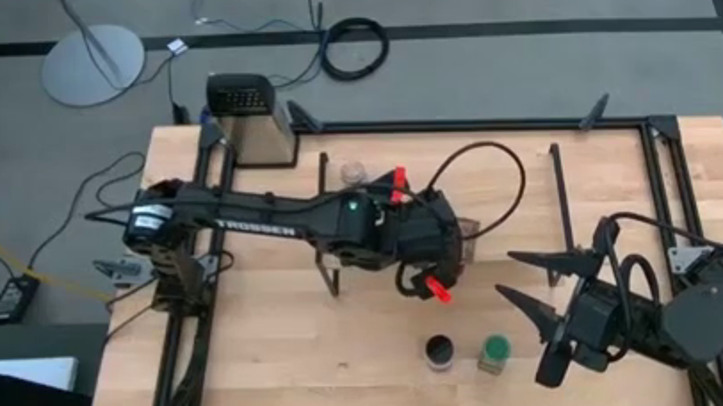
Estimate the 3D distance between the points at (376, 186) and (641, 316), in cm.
41.5
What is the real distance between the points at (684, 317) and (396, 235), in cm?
33.5
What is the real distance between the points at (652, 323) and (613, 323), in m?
0.055
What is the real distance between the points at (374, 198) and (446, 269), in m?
0.175
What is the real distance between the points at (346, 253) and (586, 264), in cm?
27.0
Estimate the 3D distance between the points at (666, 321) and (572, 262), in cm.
10.6
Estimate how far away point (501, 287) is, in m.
0.614
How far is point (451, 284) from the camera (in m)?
0.802
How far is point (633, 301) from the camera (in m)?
0.567
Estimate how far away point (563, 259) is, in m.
0.581
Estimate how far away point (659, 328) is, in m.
0.524
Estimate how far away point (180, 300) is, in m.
0.911
